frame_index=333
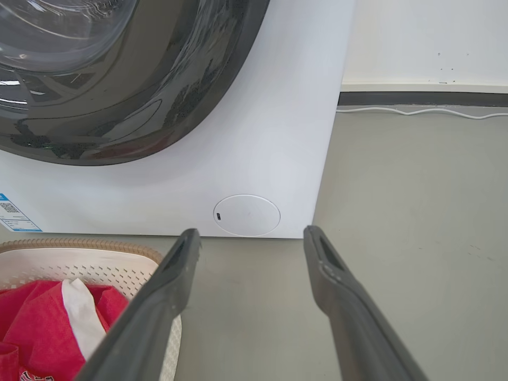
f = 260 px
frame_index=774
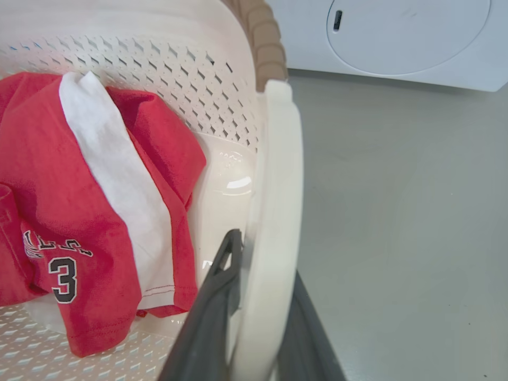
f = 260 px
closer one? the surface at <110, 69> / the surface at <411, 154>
The surface at <110, 69>
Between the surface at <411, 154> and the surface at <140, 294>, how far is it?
Roughly 23.8 centimeters
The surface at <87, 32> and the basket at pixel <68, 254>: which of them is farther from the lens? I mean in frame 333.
The basket at pixel <68, 254>
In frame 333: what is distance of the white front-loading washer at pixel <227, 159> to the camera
Roughly 32.3 centimeters
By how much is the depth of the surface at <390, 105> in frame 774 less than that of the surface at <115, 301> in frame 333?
11.2 centimeters
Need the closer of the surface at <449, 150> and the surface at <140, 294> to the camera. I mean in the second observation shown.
The surface at <140, 294>
